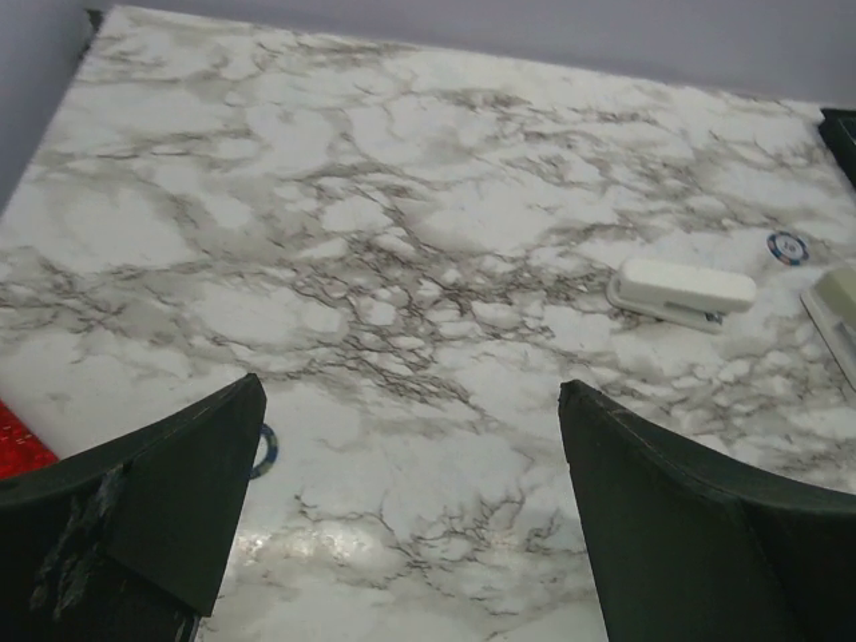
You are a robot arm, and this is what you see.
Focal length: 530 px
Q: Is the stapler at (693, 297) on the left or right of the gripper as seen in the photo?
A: Right
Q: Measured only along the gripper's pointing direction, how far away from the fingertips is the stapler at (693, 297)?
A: 7.7 inches
